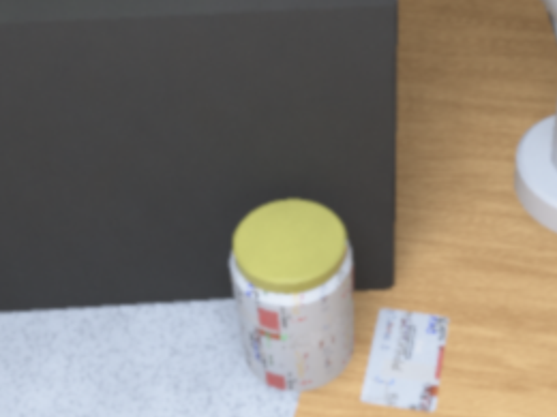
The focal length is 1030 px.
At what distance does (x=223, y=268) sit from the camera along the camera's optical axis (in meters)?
0.80

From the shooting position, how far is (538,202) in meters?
0.84

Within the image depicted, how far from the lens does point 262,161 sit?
0.72 metres

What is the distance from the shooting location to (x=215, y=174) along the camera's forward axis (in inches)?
28.67

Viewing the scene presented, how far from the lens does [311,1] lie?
63.4cm

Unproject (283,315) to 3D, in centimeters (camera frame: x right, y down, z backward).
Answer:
(0.5, 7.0, -69.3)

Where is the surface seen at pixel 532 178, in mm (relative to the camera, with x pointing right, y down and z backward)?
(213, -25, -846)

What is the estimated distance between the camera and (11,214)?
2.479 ft

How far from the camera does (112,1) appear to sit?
647 mm

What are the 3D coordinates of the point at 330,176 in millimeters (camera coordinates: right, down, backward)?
(38, -23, -730)

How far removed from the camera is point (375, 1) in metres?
0.63

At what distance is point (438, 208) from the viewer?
87.9cm
